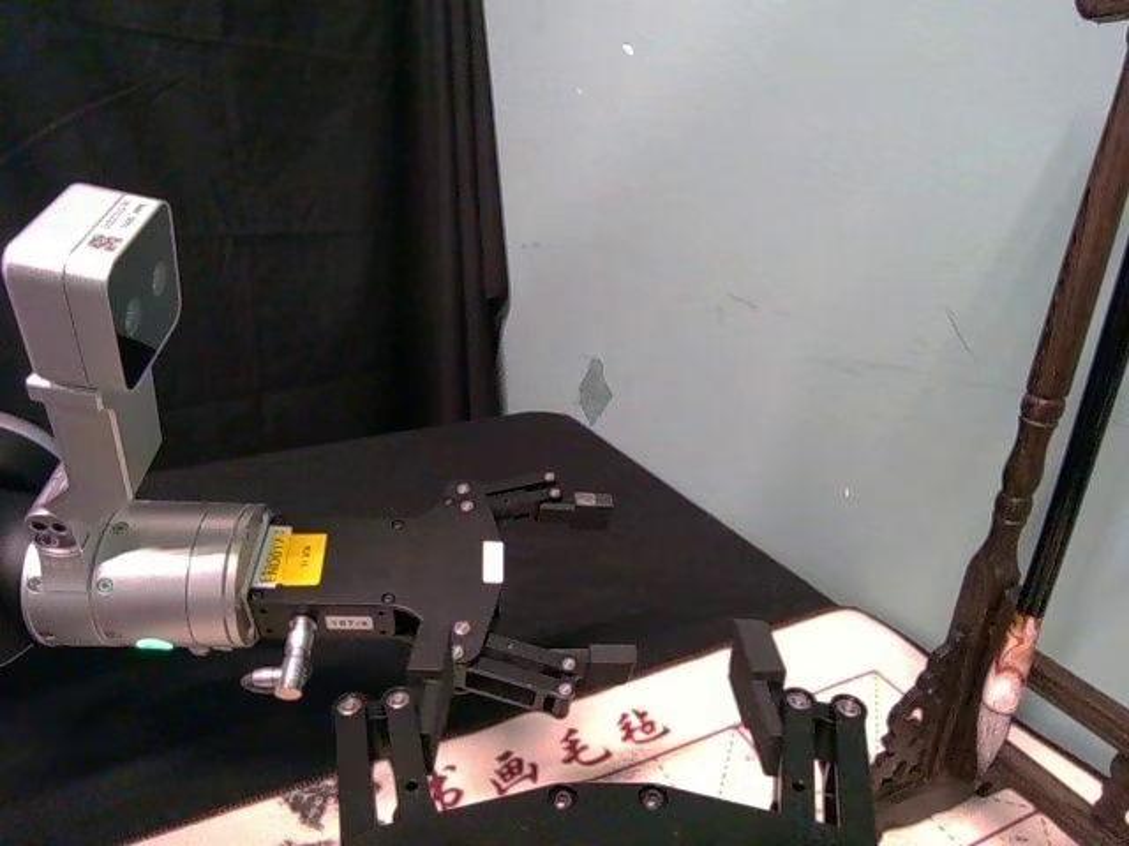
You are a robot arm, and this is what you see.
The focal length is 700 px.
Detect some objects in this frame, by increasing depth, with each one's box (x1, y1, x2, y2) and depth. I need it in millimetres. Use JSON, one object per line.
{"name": "calligraphy brush", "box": [977, 245, 1129, 776], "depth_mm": 258}
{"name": "dark wooden brush stand", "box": [873, 56, 1129, 846], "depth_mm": 311}
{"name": "white calligraphy felt mat", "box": [136, 610, 1101, 846], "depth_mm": 375}
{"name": "black curtain", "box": [0, 0, 508, 465], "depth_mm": 822}

